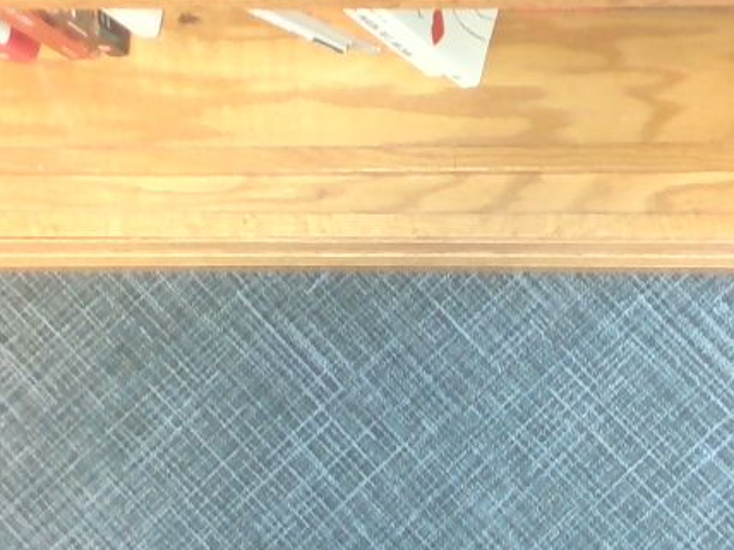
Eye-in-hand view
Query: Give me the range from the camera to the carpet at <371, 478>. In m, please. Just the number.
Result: 0.878
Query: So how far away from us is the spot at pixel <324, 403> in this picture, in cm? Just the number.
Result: 88.5
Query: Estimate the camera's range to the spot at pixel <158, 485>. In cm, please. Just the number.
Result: 88.7
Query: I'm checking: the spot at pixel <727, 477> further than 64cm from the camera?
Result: yes
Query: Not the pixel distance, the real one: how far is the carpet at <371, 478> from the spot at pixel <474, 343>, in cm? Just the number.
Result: 14.5
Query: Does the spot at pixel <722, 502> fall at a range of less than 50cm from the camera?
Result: no
